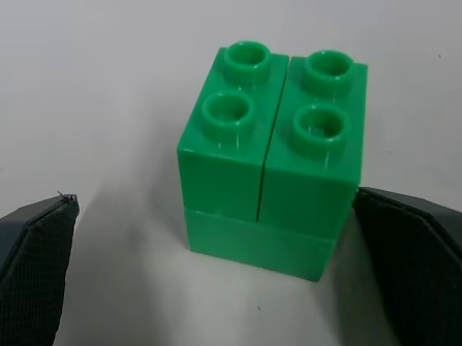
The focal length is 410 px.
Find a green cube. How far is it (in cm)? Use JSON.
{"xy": [222, 148], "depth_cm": 7.8}
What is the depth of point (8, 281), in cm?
6.2
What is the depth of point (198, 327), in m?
0.092
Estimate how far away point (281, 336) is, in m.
0.089
